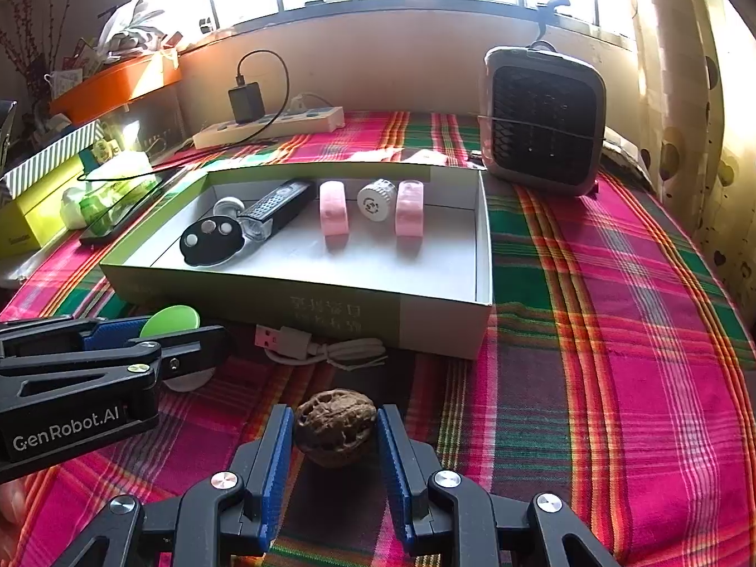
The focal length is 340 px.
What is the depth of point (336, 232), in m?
0.224
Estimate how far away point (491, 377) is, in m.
0.144
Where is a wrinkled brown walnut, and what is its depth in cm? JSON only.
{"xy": [335, 426], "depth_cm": 11.2}
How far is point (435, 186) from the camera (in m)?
0.231
